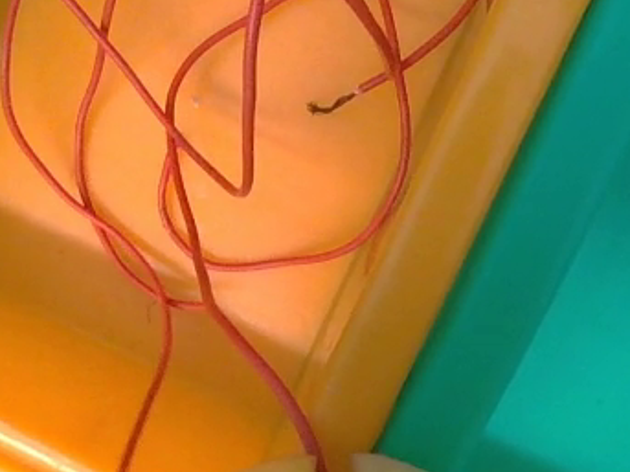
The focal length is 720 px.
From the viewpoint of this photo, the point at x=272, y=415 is 17 cm away.
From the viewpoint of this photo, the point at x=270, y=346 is 17 cm away.
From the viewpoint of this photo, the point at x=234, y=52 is 16 cm away.
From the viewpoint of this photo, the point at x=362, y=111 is 16 cm away.
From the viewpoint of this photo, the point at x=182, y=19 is 16 cm away.
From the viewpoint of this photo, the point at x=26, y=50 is 17 cm away.
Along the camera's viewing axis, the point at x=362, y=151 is 16 cm out.
